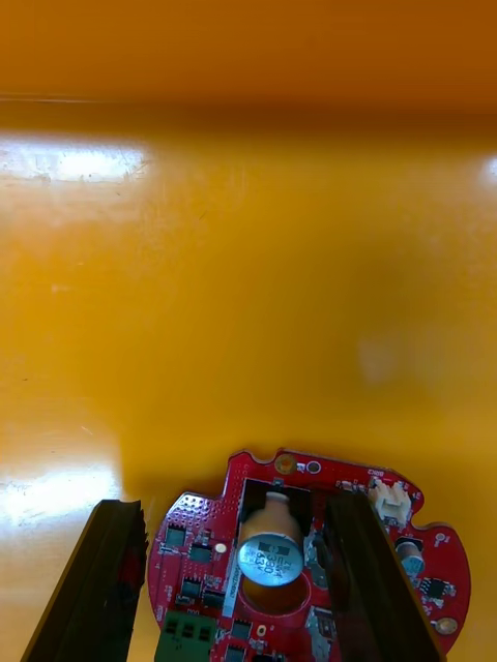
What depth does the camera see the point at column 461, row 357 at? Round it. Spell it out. eleven centimetres
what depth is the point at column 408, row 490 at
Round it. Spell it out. ten centimetres
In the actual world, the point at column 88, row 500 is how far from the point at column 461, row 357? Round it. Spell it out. eleven centimetres
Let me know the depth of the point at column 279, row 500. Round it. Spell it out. ten centimetres
